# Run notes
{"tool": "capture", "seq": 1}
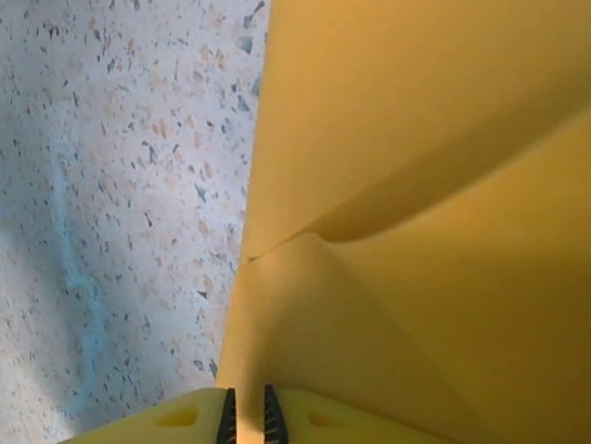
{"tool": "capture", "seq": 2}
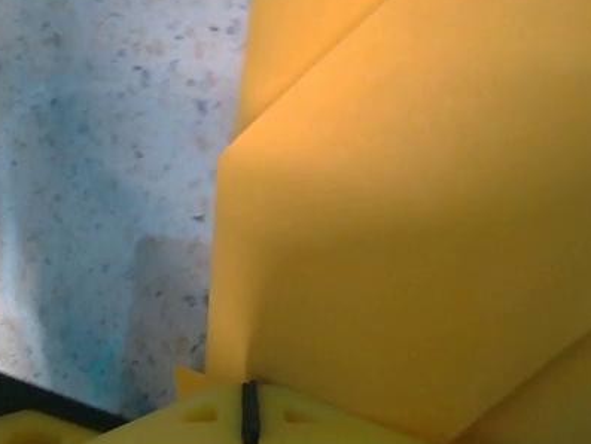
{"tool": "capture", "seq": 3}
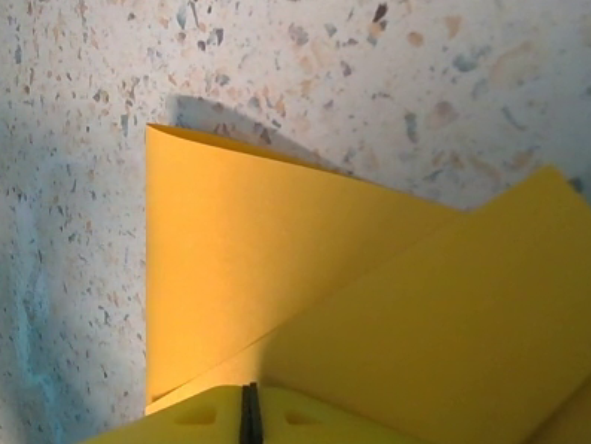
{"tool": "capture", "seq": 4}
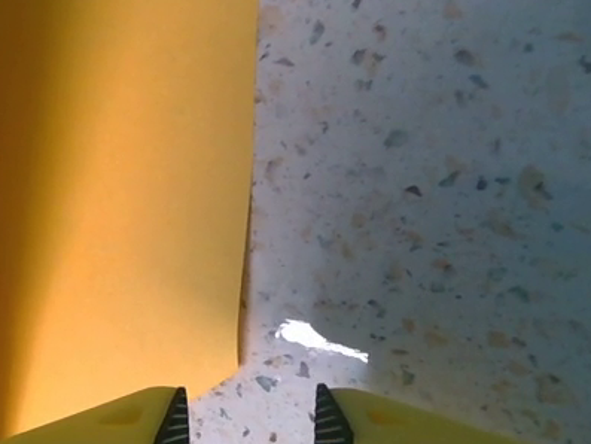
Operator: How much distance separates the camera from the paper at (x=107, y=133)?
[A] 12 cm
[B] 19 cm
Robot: A
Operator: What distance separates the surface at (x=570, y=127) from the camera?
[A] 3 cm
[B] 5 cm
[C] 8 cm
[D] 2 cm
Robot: C
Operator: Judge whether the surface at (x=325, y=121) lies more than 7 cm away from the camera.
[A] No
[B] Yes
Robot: B
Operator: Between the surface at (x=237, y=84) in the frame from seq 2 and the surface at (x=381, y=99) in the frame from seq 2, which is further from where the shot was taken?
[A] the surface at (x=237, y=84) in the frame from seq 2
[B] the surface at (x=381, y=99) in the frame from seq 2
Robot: A
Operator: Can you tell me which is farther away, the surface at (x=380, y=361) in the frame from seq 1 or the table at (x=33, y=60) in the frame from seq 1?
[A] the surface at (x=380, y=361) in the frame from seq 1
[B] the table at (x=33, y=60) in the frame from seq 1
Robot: B
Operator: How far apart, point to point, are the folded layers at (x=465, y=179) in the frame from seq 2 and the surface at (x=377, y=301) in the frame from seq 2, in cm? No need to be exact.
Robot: 2 cm.
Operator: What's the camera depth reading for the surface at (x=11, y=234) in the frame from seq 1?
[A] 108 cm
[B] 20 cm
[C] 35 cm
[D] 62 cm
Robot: B
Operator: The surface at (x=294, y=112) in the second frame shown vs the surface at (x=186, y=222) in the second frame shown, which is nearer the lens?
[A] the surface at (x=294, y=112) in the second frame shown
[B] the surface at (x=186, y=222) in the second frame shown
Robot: A
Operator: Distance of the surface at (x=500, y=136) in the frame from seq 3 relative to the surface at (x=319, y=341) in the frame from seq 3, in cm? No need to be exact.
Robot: 4 cm.
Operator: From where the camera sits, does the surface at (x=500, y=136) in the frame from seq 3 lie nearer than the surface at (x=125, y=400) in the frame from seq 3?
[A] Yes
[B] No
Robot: A
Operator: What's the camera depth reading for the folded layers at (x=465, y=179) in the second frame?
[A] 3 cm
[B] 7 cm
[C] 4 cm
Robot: B
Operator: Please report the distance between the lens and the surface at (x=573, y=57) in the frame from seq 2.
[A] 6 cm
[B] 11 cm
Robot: A
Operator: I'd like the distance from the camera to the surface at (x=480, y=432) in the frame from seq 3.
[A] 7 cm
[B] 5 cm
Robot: A
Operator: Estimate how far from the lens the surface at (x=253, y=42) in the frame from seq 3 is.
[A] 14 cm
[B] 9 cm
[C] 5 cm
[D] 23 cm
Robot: B
